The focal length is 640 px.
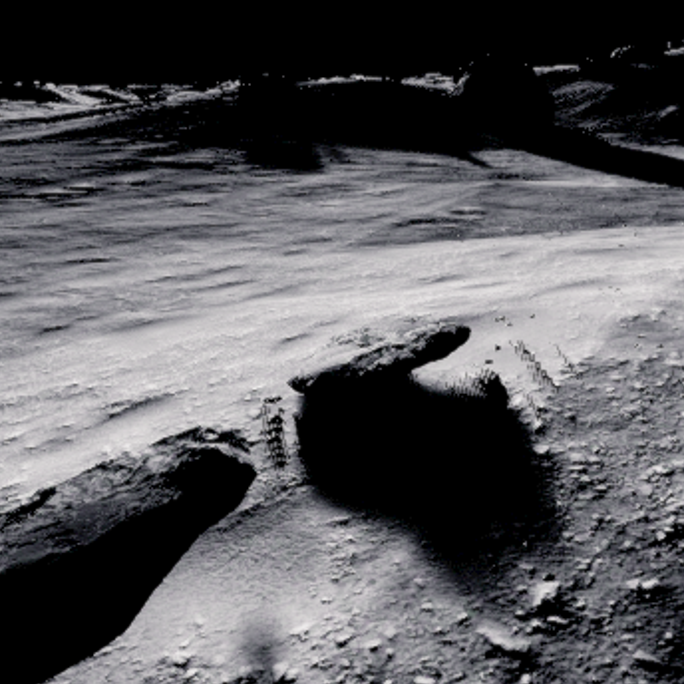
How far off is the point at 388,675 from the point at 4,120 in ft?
162

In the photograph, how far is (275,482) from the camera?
3344mm

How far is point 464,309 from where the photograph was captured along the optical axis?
537cm

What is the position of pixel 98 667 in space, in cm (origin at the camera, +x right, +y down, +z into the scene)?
(-84, 116, 245)

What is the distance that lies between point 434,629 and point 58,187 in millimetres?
19313

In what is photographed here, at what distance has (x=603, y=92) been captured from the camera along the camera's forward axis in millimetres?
72933

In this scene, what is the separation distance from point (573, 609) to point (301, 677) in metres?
0.96

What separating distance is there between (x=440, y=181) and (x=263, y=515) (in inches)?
630

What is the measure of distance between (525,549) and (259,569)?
43.0 inches

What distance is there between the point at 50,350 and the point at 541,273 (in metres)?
5.56

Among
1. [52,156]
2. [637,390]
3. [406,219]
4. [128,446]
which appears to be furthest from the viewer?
[52,156]

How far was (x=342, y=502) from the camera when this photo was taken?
300cm

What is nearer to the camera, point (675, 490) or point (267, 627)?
point (267, 627)

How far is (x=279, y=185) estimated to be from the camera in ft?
59.2

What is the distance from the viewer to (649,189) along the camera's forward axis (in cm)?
1584

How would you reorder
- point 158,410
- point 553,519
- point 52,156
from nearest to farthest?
point 553,519 → point 158,410 → point 52,156

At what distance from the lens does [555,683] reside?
194cm

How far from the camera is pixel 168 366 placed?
584 cm

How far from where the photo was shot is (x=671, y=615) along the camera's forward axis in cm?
208

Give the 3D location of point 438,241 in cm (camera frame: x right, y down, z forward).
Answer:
(176, -180, 1121)

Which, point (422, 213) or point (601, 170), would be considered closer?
point (422, 213)

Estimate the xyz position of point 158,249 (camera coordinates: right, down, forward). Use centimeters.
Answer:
(-333, -174, 1273)

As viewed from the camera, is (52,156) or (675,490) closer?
(675,490)
